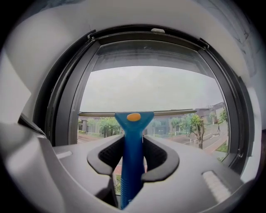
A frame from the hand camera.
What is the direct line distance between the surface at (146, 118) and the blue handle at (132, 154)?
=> 6.4 centimetres
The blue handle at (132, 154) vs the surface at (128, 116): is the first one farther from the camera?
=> Nope
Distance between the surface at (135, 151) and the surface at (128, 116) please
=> 6.1 centimetres
